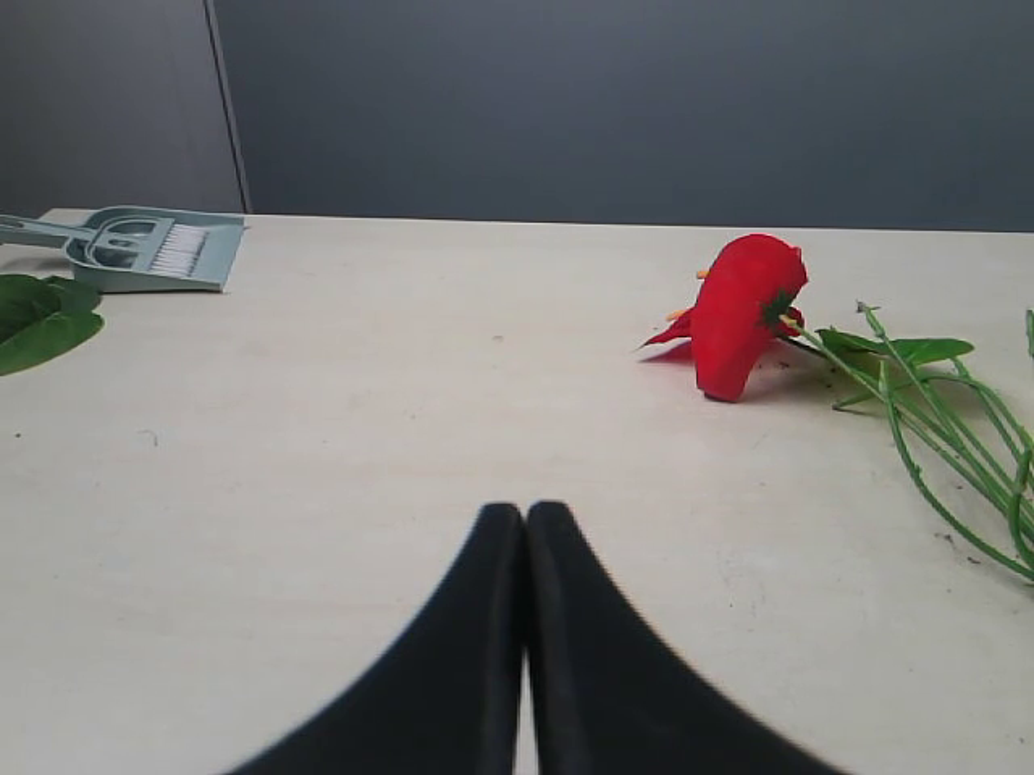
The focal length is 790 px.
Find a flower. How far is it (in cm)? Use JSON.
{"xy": [739, 310], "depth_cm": 42.4}
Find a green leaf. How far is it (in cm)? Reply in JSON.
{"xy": [42, 326], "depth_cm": 50.1}
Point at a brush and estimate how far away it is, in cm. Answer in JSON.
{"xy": [154, 251], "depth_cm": 58.3}
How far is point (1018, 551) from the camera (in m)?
0.346
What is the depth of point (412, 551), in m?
0.352
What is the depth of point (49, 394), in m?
0.450
